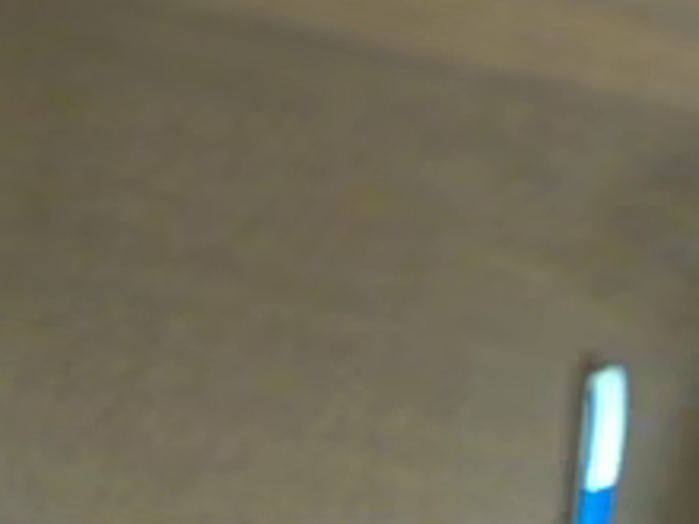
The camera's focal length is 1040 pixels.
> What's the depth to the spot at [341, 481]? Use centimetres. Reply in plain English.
42.8 centimetres, roughly.
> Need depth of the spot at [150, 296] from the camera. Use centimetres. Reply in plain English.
I'd say 42.9 centimetres.
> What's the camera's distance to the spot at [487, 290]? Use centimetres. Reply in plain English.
Roughly 44.3 centimetres from the viewpoint.
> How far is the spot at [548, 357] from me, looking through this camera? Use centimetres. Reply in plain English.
Looks like 44.2 centimetres.
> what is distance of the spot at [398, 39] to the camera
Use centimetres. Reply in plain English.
The spot at [398, 39] sits about 45.2 centimetres away.
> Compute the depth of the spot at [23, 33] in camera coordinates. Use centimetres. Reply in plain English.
Somewhere near 43.6 centimetres.
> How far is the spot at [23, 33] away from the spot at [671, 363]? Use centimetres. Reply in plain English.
31.0 centimetres
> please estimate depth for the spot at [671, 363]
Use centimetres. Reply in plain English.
Somewhere near 44.6 centimetres.
